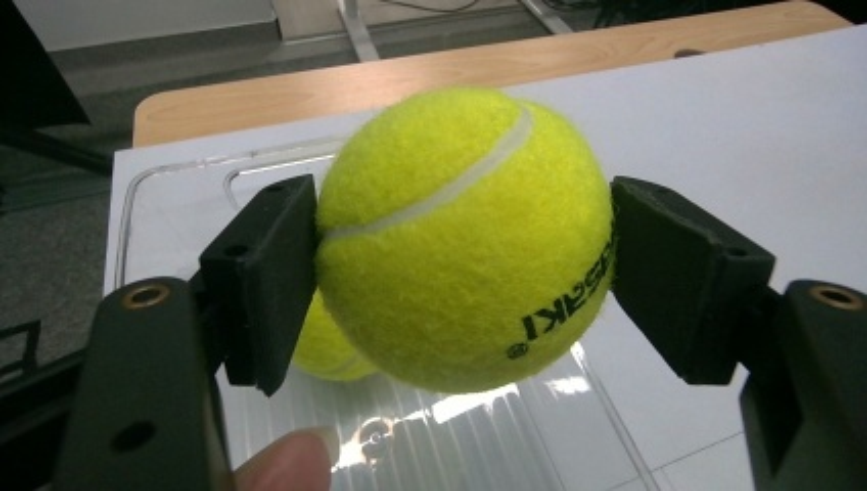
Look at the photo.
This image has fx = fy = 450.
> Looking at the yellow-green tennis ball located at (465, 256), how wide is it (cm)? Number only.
5.3
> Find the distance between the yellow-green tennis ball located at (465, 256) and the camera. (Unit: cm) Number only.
6.8
